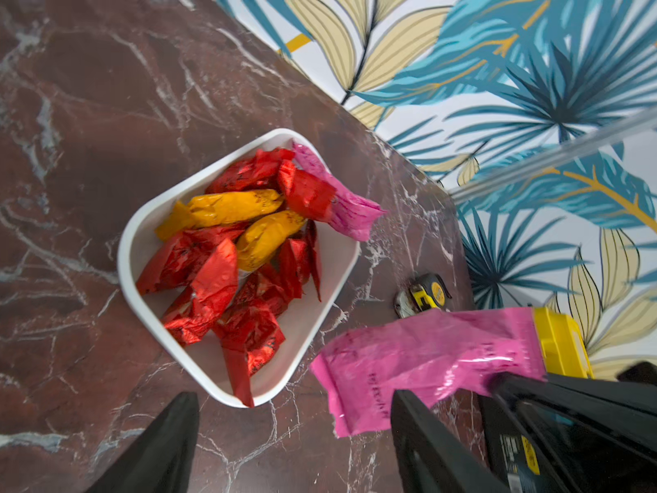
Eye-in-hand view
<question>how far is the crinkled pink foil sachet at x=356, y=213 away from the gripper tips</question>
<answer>Something like 8.9 in.</answer>
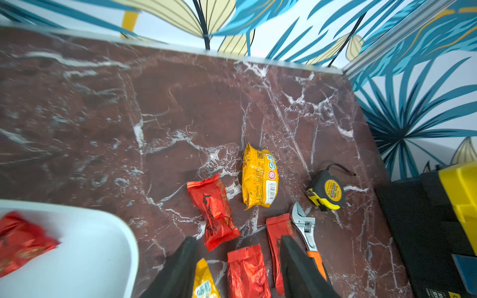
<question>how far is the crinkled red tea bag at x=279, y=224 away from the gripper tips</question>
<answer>Something like 8.9 in.</answer>
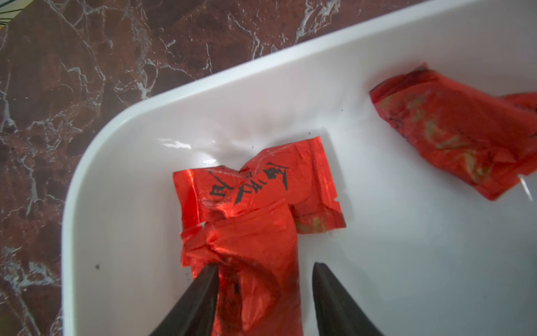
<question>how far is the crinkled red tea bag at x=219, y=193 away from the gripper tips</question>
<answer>Something like 1.8 in.</answer>
